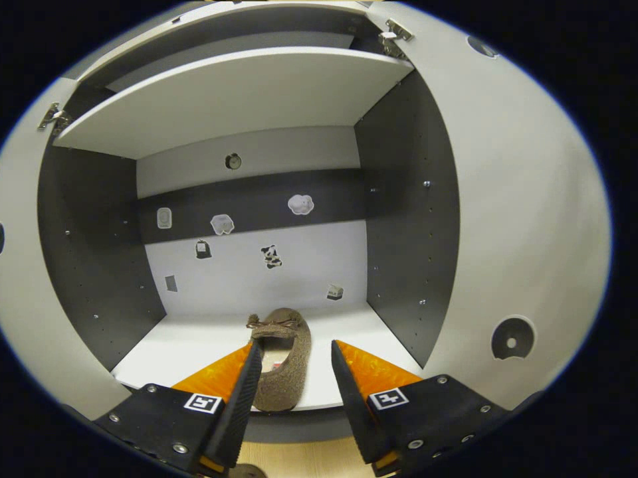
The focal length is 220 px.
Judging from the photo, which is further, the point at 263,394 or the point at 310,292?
the point at 310,292

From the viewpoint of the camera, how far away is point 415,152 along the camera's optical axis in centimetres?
21.7

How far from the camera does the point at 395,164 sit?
0.272 meters

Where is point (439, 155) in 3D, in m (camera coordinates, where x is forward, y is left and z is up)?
(0.176, -0.126, 0.096)

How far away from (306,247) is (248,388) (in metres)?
0.352

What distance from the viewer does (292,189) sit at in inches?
15.84

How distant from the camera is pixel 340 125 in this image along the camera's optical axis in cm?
38.4

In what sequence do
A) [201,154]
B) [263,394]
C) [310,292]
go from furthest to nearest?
1. [310,292]
2. [201,154]
3. [263,394]

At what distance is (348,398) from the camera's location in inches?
3.14

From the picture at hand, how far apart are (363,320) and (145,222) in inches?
20.54

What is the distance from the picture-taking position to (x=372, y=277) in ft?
1.433

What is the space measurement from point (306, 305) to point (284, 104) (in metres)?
0.456

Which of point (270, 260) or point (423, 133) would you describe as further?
point (270, 260)

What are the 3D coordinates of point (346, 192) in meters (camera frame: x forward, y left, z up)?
(0.422, -0.058, 0.107)

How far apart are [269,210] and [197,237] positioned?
0.534 feet

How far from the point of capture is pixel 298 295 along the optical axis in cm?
45.4

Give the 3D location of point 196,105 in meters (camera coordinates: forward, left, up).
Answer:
(0.207, 0.163, 0.218)

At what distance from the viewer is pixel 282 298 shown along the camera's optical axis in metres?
0.448

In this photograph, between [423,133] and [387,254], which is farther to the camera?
[387,254]

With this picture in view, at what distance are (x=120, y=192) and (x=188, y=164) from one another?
0.531ft

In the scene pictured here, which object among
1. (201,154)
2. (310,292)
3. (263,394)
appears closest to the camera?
(263,394)

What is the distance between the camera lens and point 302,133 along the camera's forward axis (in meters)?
0.382

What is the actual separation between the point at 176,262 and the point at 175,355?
22.5cm
